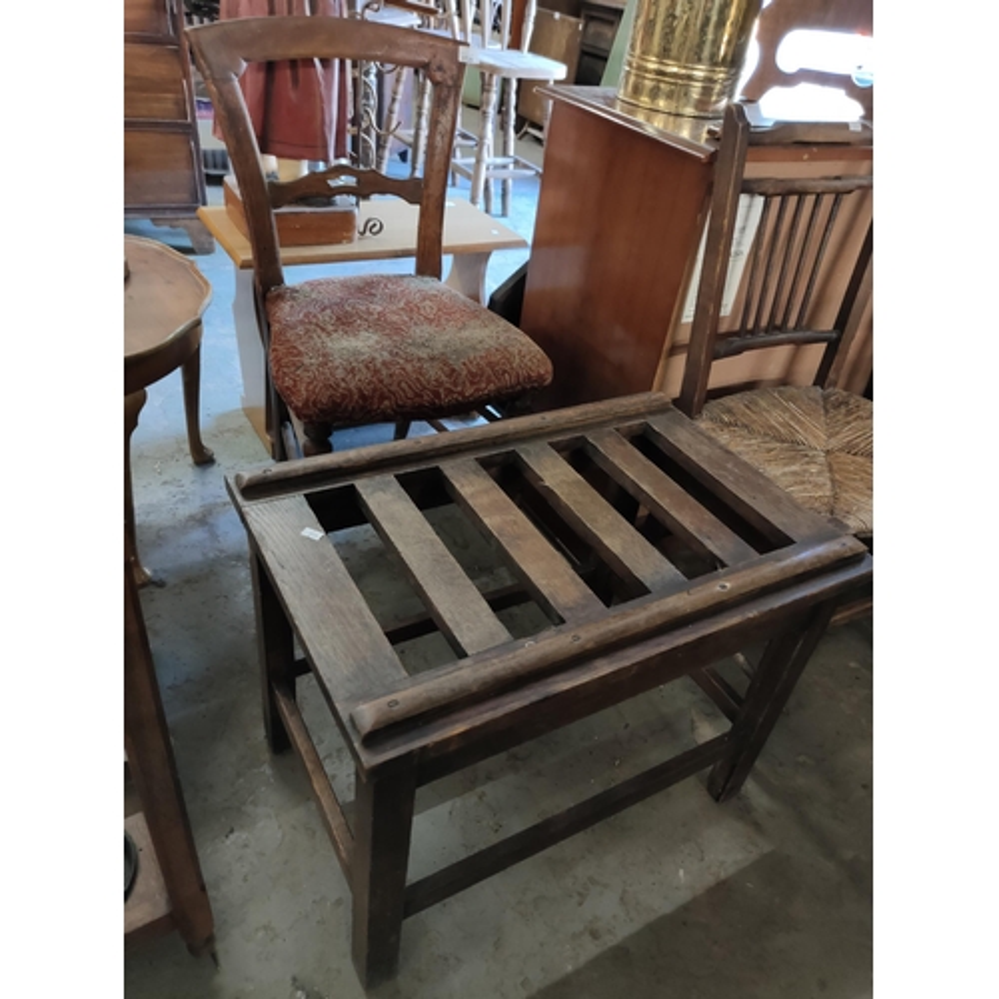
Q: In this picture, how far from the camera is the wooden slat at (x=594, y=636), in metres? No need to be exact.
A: 1.01 m
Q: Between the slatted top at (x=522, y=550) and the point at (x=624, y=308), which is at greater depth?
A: the point at (x=624, y=308)
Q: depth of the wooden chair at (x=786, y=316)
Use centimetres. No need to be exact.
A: 151 cm
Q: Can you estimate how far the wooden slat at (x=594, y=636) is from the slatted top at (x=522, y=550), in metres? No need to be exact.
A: 0.14 m
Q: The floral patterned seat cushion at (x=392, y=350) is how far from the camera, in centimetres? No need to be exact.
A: 142 cm
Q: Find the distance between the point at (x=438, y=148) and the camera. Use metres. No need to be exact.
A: 1.57 m
